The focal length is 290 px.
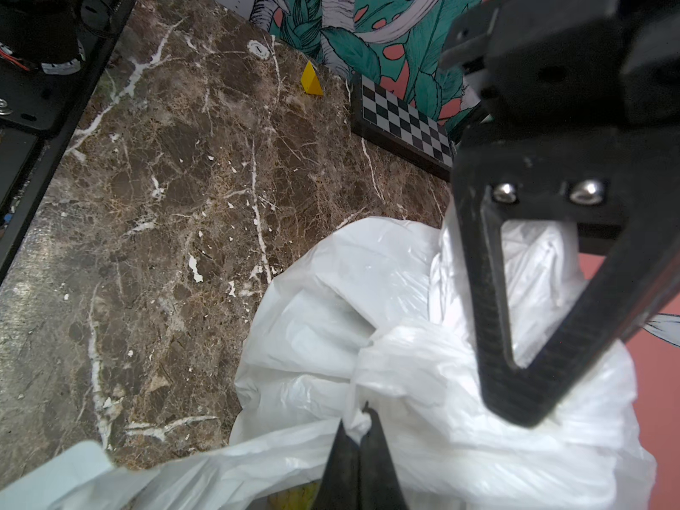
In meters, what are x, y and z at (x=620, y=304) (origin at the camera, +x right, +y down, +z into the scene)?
(0.065, 0.011, 0.062)

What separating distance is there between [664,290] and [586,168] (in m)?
0.035

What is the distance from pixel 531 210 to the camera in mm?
82

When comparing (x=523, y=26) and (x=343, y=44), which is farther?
(x=343, y=44)

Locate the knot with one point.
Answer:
[364, 366]

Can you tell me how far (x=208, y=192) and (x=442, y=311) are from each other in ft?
1.164

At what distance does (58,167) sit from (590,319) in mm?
431

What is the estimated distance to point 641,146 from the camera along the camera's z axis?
0.059 metres

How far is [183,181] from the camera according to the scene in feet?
1.195

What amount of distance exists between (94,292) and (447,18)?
0.721m

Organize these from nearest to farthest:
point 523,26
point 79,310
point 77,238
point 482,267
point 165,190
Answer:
point 523,26 < point 482,267 < point 79,310 < point 77,238 < point 165,190

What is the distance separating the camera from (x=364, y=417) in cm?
7.8

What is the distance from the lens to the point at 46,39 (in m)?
0.304

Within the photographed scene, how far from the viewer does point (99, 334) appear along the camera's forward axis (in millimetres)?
270

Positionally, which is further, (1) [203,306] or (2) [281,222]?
(2) [281,222]

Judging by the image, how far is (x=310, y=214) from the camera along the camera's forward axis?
0.443 meters

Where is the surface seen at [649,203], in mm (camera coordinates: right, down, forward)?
(66, -10, 58)

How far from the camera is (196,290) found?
12.72 inches
